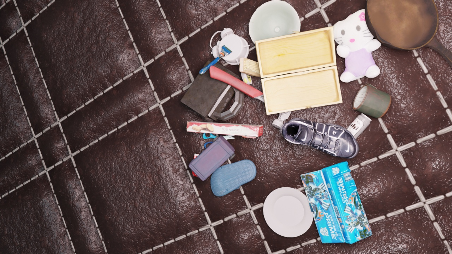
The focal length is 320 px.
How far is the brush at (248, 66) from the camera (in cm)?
112.5
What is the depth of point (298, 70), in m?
1.02
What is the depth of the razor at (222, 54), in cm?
114.8
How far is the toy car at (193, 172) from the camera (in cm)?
125.5
